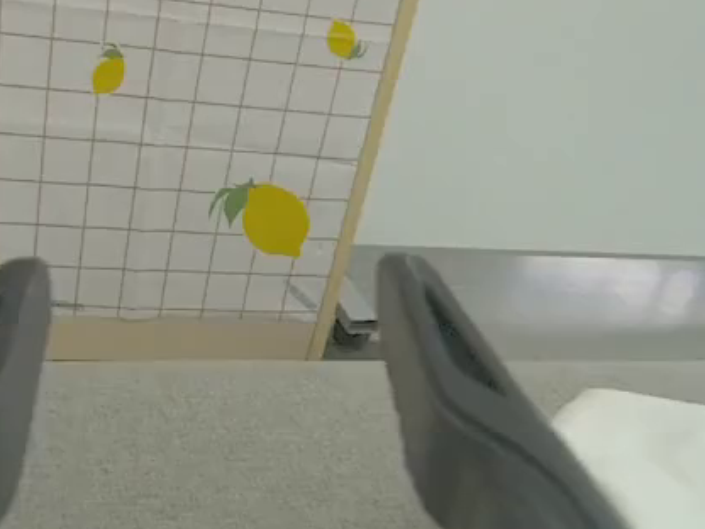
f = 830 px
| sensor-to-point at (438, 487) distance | 9.2 cm |
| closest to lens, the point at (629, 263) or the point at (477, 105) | the point at (477, 105) |
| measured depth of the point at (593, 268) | 140.1 cm |
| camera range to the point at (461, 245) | 120.7 cm |
